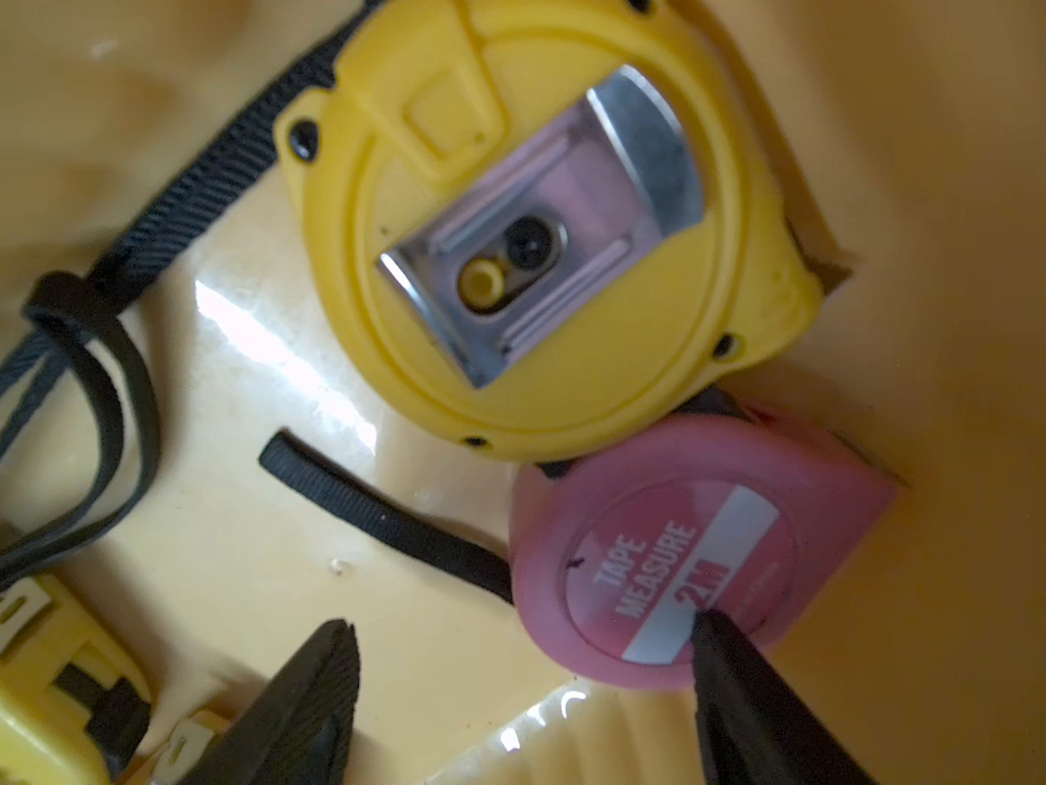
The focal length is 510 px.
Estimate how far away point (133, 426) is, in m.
0.098
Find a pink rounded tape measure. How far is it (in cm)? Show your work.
Pixel: (719, 512)
Opposite edges: (516, 606), (891, 479)
Size in pixels = √((891 - 516)² + (606 - 479)²) = 396 px
True size ≈ 6.8 cm
Distance from the camera = focal length · true size / size in pixels = 510 · 6.8 / 396 = 8.8 cm
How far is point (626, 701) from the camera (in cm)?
12.4
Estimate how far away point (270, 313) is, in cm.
9.1
